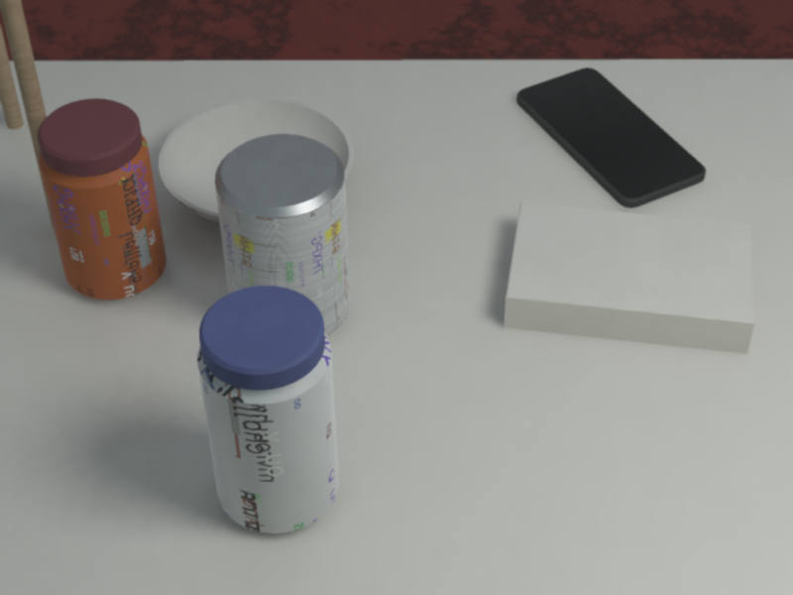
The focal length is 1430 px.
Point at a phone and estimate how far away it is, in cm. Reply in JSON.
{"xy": [611, 137], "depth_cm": 99.9}
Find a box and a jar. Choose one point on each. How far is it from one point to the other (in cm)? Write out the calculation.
Box: pixel (631, 278), depth ≈ 86.9 cm
Jar: pixel (101, 198), depth ≈ 83.5 cm
Offset in the image plane ≈ 31.7 cm
Depth offset = 86.9 - 83.5 = 3.4 cm
Total distance = sqrt(offset in the image plane^2 + depth offset^2) = sqrt(31.7^2 + 3.4^2) = 31.9 cm
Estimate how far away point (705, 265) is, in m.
0.876
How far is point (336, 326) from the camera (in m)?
0.872
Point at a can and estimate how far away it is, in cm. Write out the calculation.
Location: (286, 220)
Edges: (222, 237), (346, 232)
Apparent span = sqrt((346 - 222)^2 + (237 - 232)^2) = 124 px
True span ≈ 7.1 cm
Distance from the camera = focal length * true span / apparent span = 1430 * 7.1 / 124 = 81.9 cm
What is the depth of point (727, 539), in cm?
76.3
